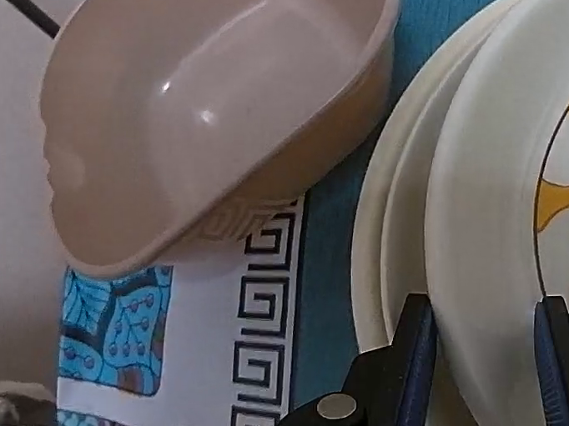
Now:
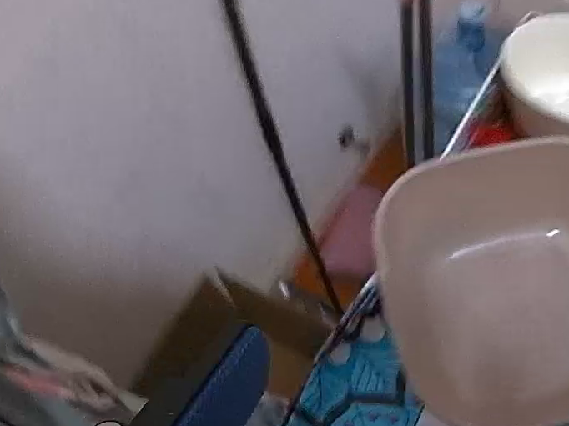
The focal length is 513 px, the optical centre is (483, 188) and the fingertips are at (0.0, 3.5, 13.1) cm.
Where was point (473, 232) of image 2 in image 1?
[181, 47]
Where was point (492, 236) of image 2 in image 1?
[202, 41]
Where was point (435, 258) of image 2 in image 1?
[154, 98]
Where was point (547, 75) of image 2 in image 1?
out of view
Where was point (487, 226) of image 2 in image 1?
[192, 31]
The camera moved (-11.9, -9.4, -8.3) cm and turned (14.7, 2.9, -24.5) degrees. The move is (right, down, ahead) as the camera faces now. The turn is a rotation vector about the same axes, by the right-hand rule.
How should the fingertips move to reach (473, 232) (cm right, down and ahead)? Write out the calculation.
Match in image 1: (181, 47)
Lens distortion: too large to triangulate
Depth ≈ 30.0 cm
Right of the camera = (x - centre x) · depth / focal length = (473 - 483) · 30.0 / 513 = -0.6 cm
Down from the camera = (y - centre y) · depth / focal length = (232 - 188) · 30.0 / 513 = 2.6 cm
Offset = (right, down, depth) - fingertips = (-0.6, 2.6, 30.0) - (0.0, 3.5, 13.1) = (-0.6, -0.9, 16.9) cm
Between the fingers? no
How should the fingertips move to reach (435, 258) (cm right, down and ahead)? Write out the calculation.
Match in image 1: (154, 98)
Lens distortion: too large to triangulate
Depth ≈ 29.1 cm
Right of the camera = (x - centre x) · depth / focal length = (435 - 483) · 29.1 / 513 = -2.7 cm
Down from the camera = (y - centre y) · depth / focal length = (258 - 188) · 29.1 / 513 = 4.0 cm
Offset = (right, down, depth) - fingertips = (-2.7, 4.0, 29.1) - (0.0, 3.5, 13.1) = (-2.7, 0.5, 16.0) cm
Between the fingers? no
